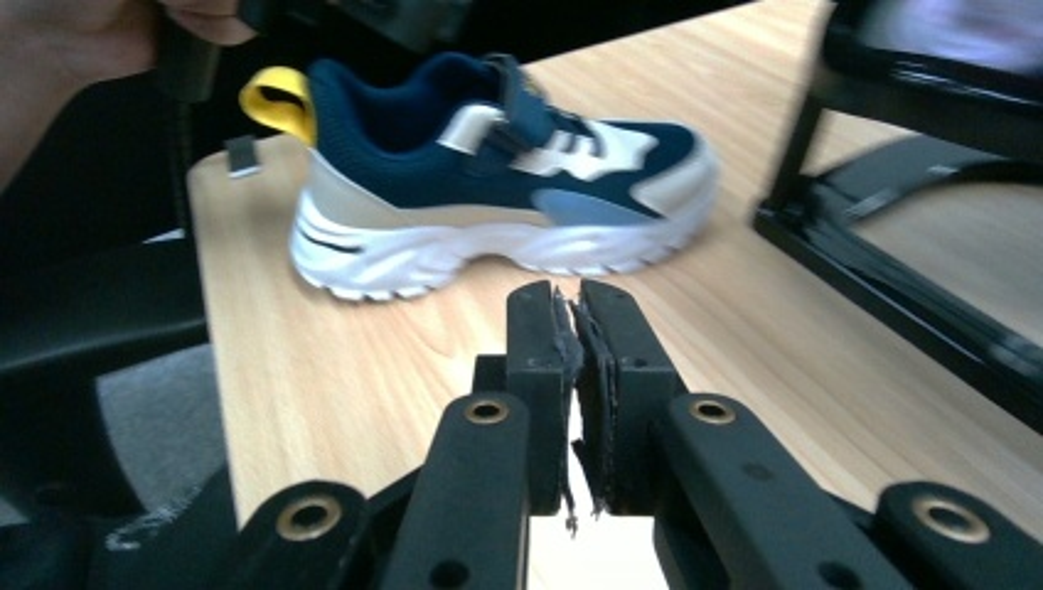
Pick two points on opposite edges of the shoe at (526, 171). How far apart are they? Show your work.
True size ≈ 20.2 cm
Edge pixels: (309, 181), (717, 164)
Size in the image = √((717 − 309)² + (181 − 164)²) = 408 px
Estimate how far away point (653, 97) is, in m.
0.41
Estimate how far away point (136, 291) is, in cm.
30.9
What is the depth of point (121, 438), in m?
0.97
